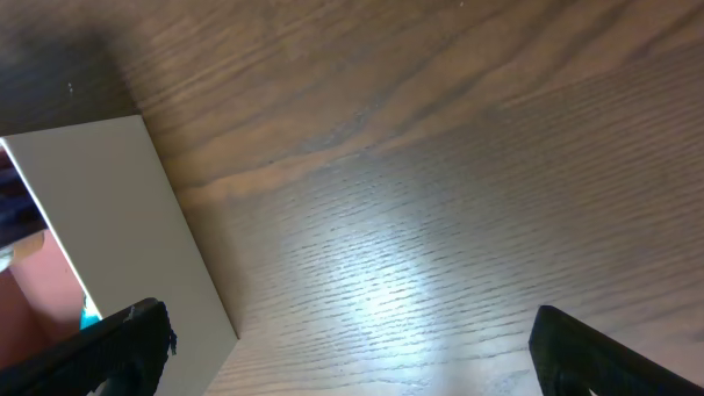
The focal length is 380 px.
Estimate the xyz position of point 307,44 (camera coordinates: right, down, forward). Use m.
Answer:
(-0.027, -0.091, 0.222)

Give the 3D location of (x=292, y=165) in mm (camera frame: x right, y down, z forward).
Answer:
(-39, -21, 247)

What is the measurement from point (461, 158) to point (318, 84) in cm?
9.7

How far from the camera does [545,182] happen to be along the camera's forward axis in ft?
0.735

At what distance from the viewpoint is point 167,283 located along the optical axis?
24.3 cm

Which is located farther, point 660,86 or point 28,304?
point 28,304

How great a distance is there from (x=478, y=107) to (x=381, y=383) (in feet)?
0.708

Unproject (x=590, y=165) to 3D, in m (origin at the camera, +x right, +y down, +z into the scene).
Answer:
(0.137, -0.019, 0.217)

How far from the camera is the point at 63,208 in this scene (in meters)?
0.187

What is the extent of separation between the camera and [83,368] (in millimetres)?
66

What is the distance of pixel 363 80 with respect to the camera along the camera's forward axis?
223 mm

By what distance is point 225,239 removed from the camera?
274 mm

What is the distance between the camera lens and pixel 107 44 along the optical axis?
0.794 feet

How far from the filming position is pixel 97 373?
0.227 ft

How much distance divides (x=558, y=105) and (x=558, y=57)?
2.5 centimetres

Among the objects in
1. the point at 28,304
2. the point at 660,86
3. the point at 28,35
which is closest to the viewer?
the point at 660,86

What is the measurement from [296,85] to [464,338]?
0.206 meters

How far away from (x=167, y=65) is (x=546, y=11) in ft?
0.739

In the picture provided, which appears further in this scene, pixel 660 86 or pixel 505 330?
pixel 505 330

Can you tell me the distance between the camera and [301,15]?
217mm

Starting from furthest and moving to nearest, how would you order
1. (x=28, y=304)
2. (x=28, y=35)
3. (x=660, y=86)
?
1. (x=28, y=304)
2. (x=28, y=35)
3. (x=660, y=86)
